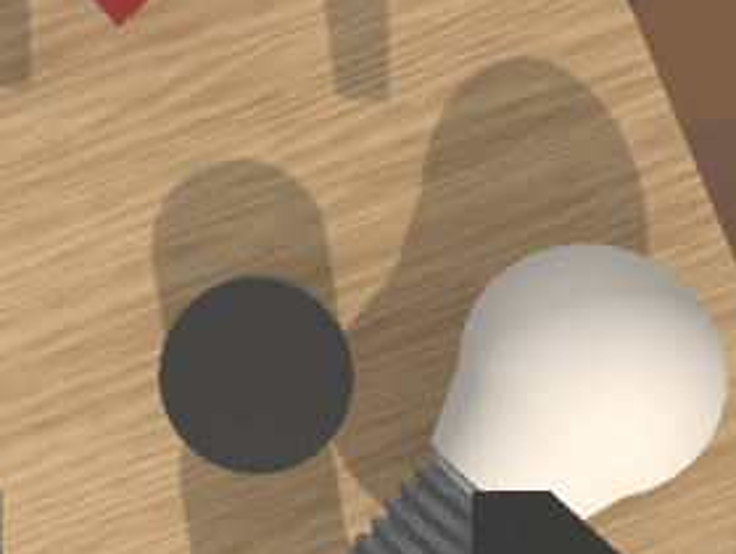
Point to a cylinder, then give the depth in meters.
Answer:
(257, 375), 0.179 meters

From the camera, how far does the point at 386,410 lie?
20.3cm

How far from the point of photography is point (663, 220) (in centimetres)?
20.7

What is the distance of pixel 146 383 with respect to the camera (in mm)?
198

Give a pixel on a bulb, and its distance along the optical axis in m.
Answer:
(550, 410), 0.164 m

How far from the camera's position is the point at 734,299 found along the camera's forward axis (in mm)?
209

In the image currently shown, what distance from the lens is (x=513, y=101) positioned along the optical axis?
20.3 cm

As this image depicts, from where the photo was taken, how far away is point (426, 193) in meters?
0.202
